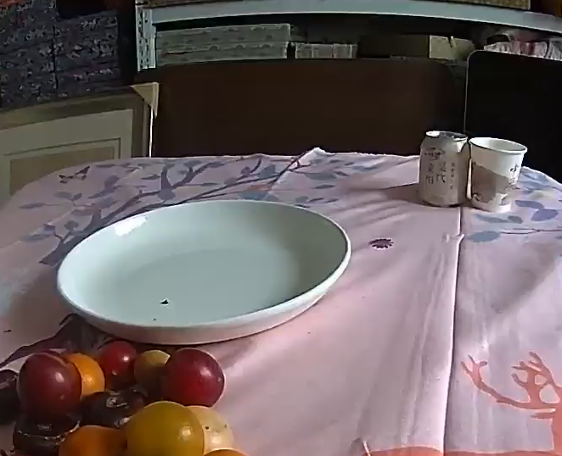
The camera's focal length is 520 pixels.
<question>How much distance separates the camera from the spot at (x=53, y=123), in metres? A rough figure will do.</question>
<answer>1.5 m</answer>
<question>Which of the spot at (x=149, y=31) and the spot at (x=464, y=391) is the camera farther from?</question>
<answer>the spot at (x=149, y=31)</answer>
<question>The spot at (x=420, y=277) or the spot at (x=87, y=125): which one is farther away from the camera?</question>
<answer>the spot at (x=87, y=125)</answer>
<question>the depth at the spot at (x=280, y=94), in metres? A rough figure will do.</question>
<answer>1.4 m</answer>
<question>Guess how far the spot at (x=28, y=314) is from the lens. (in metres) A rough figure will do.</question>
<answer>0.4 m</answer>
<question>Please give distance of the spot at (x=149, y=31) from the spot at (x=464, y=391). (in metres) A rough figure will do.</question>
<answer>1.5 m</answer>
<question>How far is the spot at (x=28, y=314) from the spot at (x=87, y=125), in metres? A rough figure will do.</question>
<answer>1.2 m</answer>
